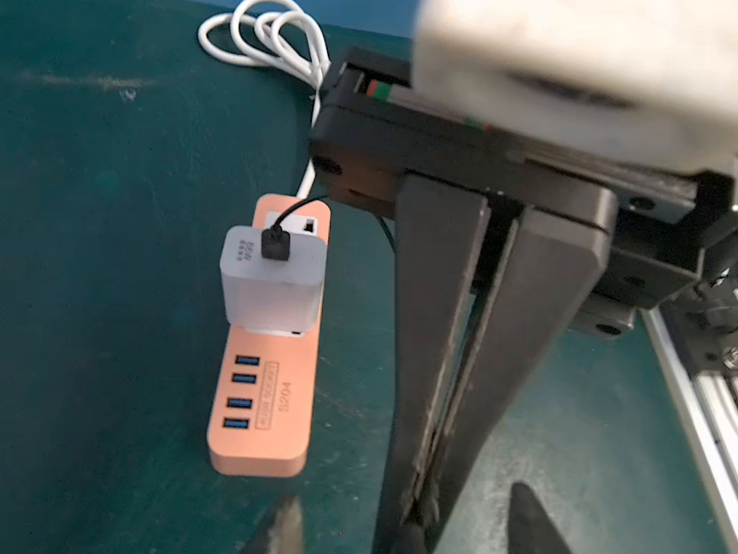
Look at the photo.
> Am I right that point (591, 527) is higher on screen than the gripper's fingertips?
No.
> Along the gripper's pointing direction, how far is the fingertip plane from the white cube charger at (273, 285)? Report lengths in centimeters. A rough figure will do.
14 centimeters.
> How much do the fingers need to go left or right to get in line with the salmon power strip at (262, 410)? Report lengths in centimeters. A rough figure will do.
Left by 7 centimeters.
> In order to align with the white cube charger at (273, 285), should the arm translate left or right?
Left.
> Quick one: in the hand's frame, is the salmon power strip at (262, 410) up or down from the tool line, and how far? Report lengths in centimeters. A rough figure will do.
Down by 11 centimeters.
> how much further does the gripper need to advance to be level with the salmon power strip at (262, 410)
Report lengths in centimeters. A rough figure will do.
12 centimeters.
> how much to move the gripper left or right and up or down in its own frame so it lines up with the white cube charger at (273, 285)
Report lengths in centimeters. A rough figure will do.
Left by 7 centimeters, then down by 5 centimeters.
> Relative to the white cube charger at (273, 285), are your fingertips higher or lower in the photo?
Lower.
